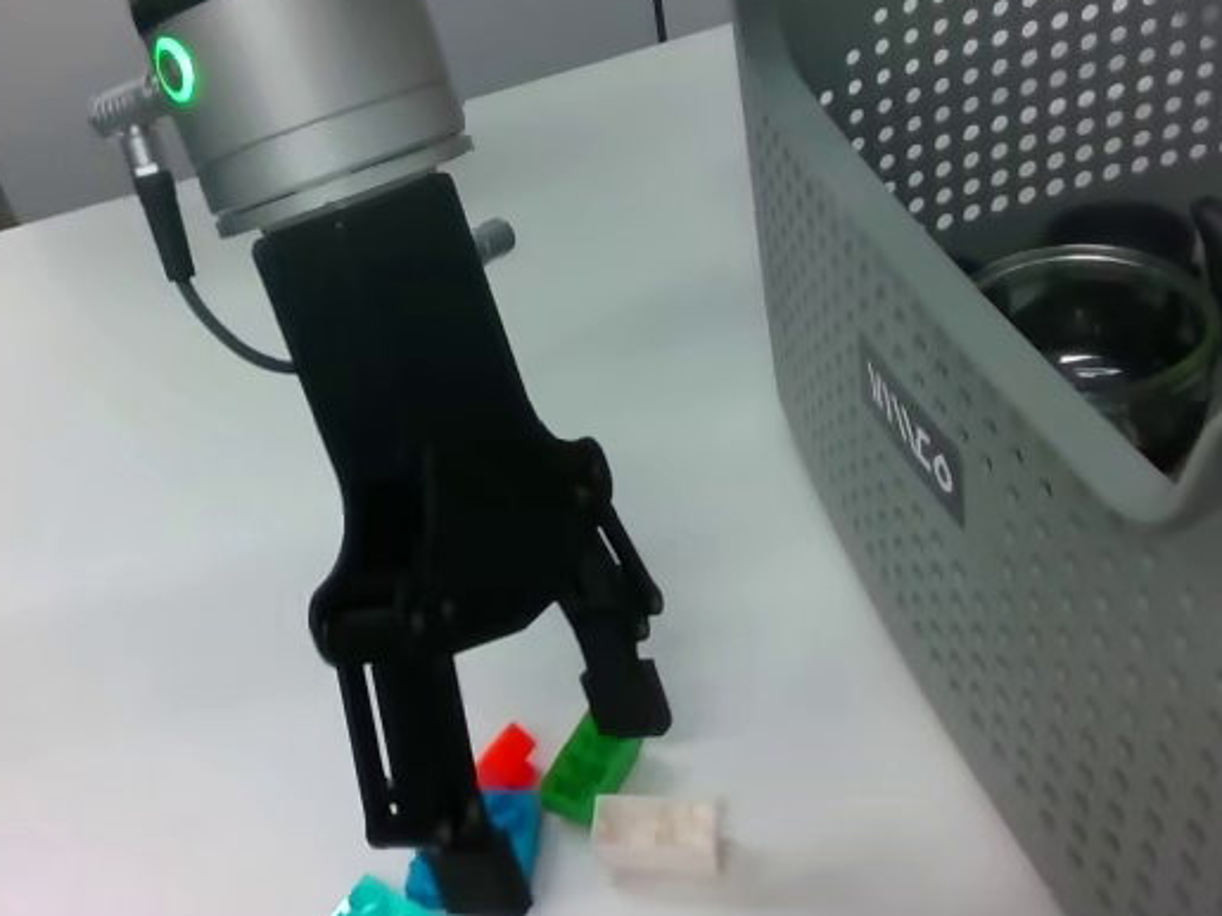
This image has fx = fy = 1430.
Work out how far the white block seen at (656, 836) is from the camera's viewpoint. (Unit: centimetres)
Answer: 36.6 centimetres
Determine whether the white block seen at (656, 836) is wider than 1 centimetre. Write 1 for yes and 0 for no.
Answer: 1
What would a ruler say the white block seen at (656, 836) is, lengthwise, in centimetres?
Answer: 3.4 centimetres
